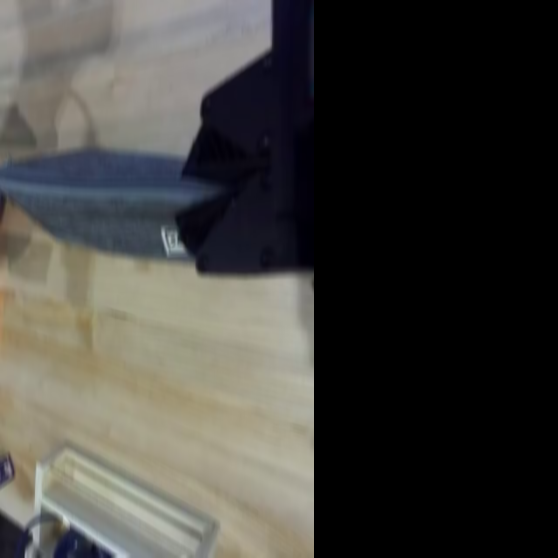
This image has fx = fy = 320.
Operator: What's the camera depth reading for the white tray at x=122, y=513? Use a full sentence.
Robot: In this image, the depth of the white tray at x=122, y=513 is roughly 306 mm.
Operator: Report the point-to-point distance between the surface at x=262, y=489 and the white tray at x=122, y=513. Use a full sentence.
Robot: The distance of the surface at x=262, y=489 from the white tray at x=122, y=513 is about 142 mm.
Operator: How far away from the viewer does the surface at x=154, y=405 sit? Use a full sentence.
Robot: Looking through the camera, the surface at x=154, y=405 is about 297 mm away.
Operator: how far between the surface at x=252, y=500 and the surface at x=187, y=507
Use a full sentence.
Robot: The vector from the surface at x=252, y=500 to the surface at x=187, y=507 has a length of 65 mm.
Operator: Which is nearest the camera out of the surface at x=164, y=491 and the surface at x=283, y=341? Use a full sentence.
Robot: Between the surface at x=164, y=491 and the surface at x=283, y=341, the one more in the foreground is the surface at x=283, y=341.
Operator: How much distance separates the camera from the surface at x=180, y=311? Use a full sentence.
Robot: Measured from the camera, the surface at x=180, y=311 is 274 mm away.
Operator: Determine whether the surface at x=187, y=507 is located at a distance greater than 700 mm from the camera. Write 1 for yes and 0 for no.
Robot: 0
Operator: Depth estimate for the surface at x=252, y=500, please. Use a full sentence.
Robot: The estimated depth of the surface at x=252, y=500 from the camera is 260 mm.
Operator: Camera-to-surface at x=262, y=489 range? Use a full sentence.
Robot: The estimated depth of the surface at x=262, y=489 from the camera is 255 mm.
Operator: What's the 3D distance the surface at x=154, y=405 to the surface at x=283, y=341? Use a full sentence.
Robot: The distance separating the surface at x=154, y=405 and the surface at x=283, y=341 is roughly 135 mm.
